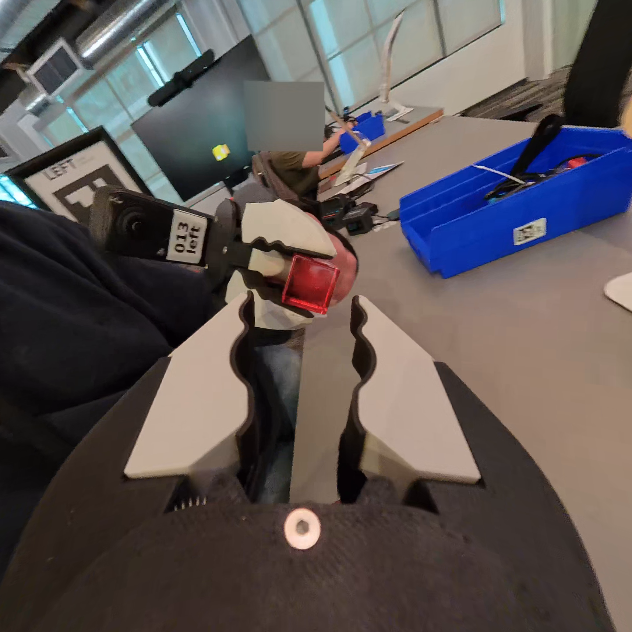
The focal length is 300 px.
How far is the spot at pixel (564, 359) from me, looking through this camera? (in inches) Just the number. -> 13.0
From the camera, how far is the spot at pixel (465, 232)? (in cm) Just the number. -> 47.4
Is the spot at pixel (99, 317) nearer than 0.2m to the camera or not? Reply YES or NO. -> NO.
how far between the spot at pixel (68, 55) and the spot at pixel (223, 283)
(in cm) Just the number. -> 541.5
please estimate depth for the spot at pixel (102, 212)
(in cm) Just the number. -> 18.8
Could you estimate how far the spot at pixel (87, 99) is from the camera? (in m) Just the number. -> 4.399
